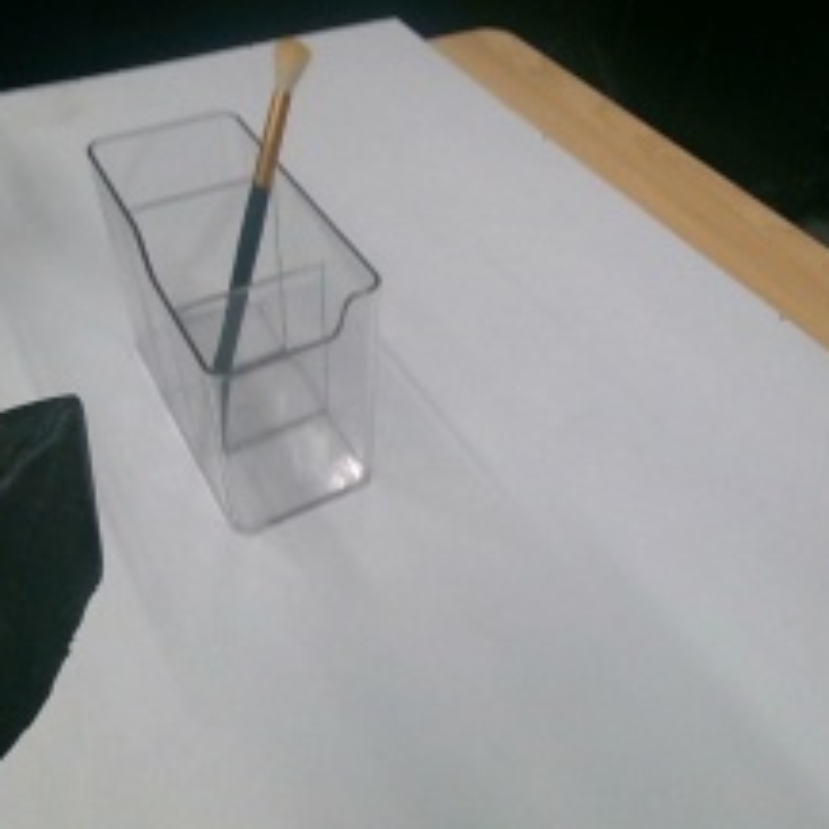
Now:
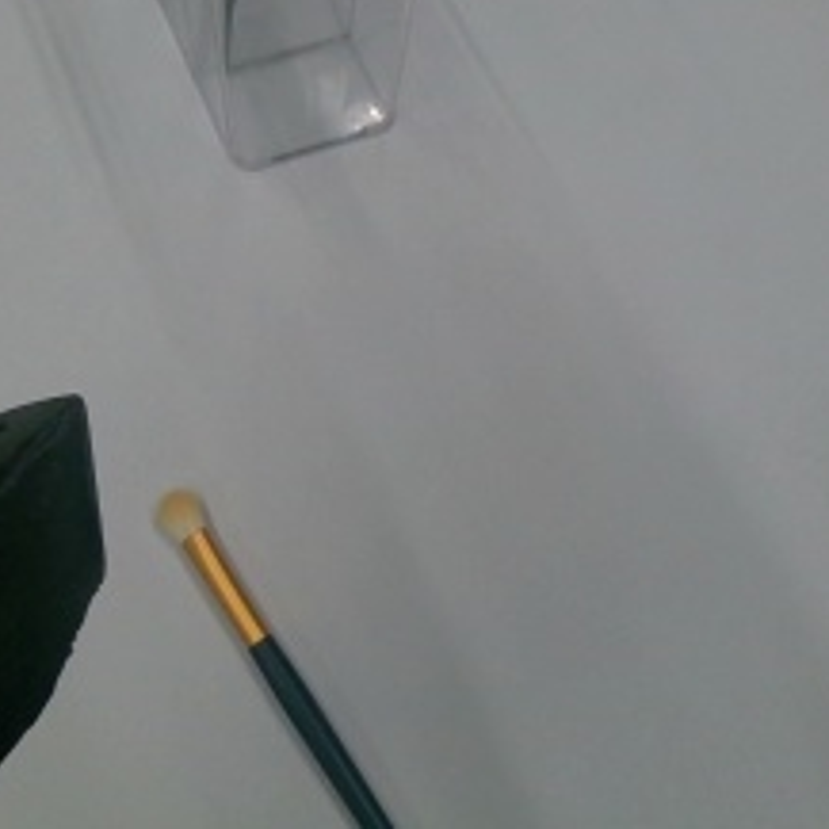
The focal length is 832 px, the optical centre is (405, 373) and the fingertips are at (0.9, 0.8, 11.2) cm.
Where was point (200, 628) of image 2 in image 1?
out of view
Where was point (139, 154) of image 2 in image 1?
[151, 531]
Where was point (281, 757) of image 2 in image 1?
out of view
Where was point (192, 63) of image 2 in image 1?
[195, 448]
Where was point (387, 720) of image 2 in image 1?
out of view
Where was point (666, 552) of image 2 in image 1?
out of view
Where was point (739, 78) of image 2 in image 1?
[661, 399]
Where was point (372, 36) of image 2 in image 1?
[345, 407]
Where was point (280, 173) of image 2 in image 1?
[276, 533]
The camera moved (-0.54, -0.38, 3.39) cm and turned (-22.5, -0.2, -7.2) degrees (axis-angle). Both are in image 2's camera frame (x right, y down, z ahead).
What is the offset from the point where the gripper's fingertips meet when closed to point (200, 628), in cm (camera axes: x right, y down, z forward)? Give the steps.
Match in image 1: out of view, so can't triangulate
Estimated depth ≈ 22.5 cm
Right of the camera = (x - centre x) · depth / focal length = (200 - 405) · 22.5 / 832 = -5.5 cm
Down from the camera = (y - centre y) · depth / focal length = (628 - 373) · 22.5 / 832 = 6.9 cm
From the fingertips = (right, down, depth) - fingertips = (-5.5, 6.9, 22.5) - (0.9, 0.8, 11.2) = (-6.4, 6.1, 11.3) cm
Would the fingertips close on that exact spot? no
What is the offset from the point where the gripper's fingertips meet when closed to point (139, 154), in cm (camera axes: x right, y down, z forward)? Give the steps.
Match in image 1: (151, 531)
Lens distortion: small
Without the rotation = (151, 531) rotated by (22.5, 0.2, 7.2) degrees = (154, 167)
Parallax in x = 154 - 139 = 15 px
Pixels from centre = 154 - 405 = -251 px
Depth = (focal length · move right - pixels from centre · move ahead) / parallax = (832 · (-0.54) - (-251) · 3.39) / 15 = (-449.28 - (-850.89)) / 15 = 401.61 / 15 = 26.8 cm
Right of the camera = (x - centre x) · depth / focal length = (139 - 405) · 26.8 / 832 = -8.6 cm
Down from the camera = (y - centre y) · depth / focal length = (154 - 373) · 26.8 / 832 = -7.1 cm
From the fingertips = (right, down, depth) - fingertips = (-8.6, -7.1, 26.8) - (0.9, 0.8, 11.2) = (-9.5, -7.9, 15.6) cm
Would the fingertips close on that exact spot? no
